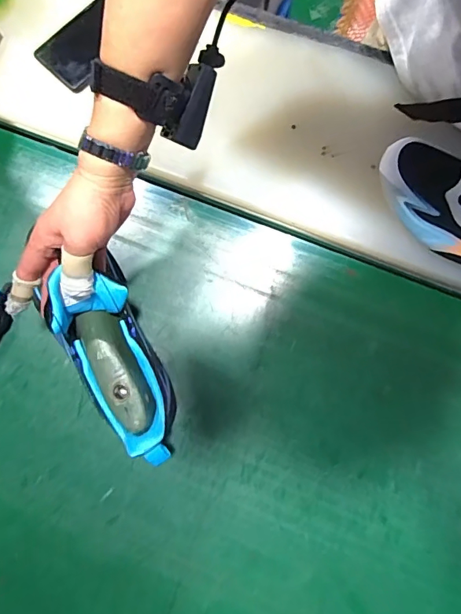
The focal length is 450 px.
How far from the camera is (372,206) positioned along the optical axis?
0.485m

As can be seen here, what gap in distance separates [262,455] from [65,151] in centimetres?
42.8

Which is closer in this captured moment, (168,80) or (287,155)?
(168,80)

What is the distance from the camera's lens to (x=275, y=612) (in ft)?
1.639

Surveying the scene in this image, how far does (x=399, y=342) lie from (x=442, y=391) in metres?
0.068

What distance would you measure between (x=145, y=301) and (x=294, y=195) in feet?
0.691

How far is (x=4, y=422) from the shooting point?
20.53 inches

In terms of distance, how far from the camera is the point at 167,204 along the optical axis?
53.1 centimetres

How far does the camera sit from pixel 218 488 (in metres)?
0.506

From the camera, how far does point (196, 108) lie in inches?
14.43

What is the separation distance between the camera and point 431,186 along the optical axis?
0.433 metres

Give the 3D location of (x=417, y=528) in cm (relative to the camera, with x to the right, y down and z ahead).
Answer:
(19.5, 22.1, 50.4)

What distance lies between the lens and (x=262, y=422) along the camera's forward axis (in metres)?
0.514

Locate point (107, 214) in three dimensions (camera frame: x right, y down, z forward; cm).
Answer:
(-10.0, -8.1, 35.9)

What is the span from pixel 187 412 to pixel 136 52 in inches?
14.27

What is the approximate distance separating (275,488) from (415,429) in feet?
0.541

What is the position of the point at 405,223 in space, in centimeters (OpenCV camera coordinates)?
(18.0, -9.2, 45.4)

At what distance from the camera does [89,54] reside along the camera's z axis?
0.500 m

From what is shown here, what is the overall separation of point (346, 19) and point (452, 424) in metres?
0.682

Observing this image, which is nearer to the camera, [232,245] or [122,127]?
[122,127]

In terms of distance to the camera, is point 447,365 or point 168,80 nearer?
point 168,80
